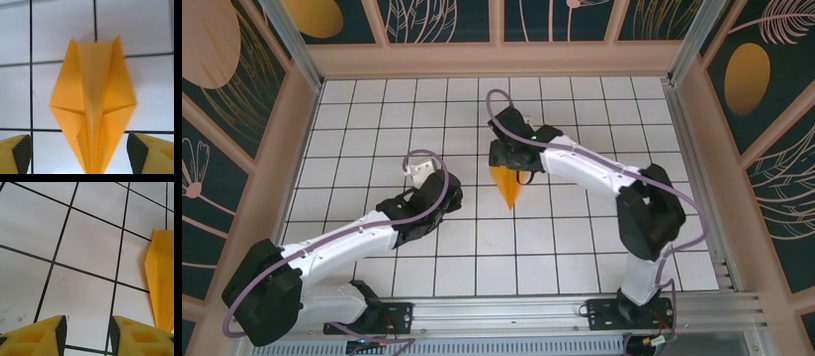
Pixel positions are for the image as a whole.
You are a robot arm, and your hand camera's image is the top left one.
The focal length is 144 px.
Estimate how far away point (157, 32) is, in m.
0.186
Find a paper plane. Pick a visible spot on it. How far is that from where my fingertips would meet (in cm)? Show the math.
Where the fingertips would meet: at (79, 141), depth ≈ 9.3 cm
Paper plane: at (92, 105), depth ≈ 18.7 cm
Forward = object depth − fingertip depth = 18.7 − 9.3 = 9.4 cm
Right of the fingertips ≈ 2.0 cm
Down from the fingertips ≈ -1.3 cm
Total distance = √(forward² + right² + down²) = √(9.4² + 2.0² + (-1.3)²) = 9.7 cm
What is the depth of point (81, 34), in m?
0.206
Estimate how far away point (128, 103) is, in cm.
16.9
